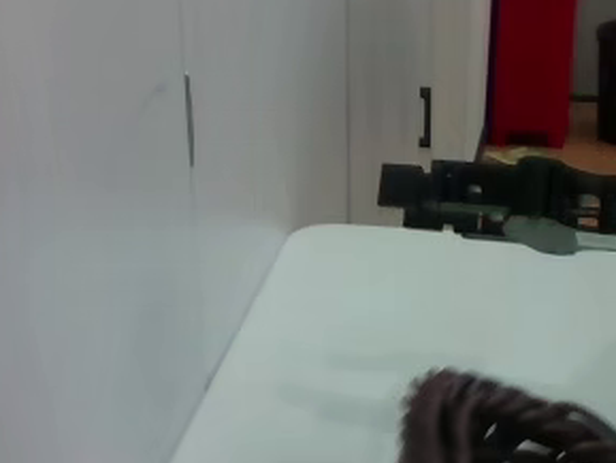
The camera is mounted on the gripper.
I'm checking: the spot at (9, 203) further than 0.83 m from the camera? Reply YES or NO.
NO
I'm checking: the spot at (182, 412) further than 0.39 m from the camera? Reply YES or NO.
YES
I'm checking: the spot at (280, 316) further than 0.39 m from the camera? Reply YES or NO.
YES
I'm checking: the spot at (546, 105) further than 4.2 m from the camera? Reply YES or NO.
NO
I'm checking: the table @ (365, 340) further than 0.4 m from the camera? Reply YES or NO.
YES
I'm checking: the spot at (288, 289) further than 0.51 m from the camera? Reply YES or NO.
YES
